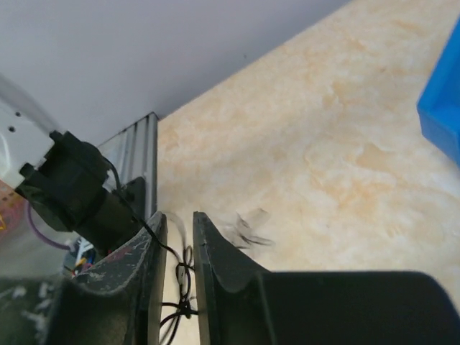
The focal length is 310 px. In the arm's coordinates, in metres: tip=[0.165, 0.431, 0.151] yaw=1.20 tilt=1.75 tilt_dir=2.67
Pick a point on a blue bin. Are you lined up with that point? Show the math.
Blue bin: at (455, 107)
Where the gripper would land if lowered straight down: (282, 334)
Error right in the picture ≈ 0.164 m
Error up in the picture ≈ 0.081 m
Picture right, in the arm's axes = (cos(yaw), sin(yaw)) = (cos(1.20), sin(1.20)) = (0.362, 0.932)
Picture up, in the arm's axes = (-sin(yaw), cos(yaw)) = (-0.932, 0.362)
Move = error right × picture right + error up × picture up = 0.164 × (0.362, 0.932) + 0.081 × (-0.932, 0.362) = (-0.016, 0.182) m
Target = tip + move = (0.165, 0.431) + (-0.016, 0.182) = (0.149, 0.613) m
Distance to move = √((-0.016)² + 0.182²) = 0.183 m
Lined up (within 0.02 m)? 0.183 ≥ 0.02, so no
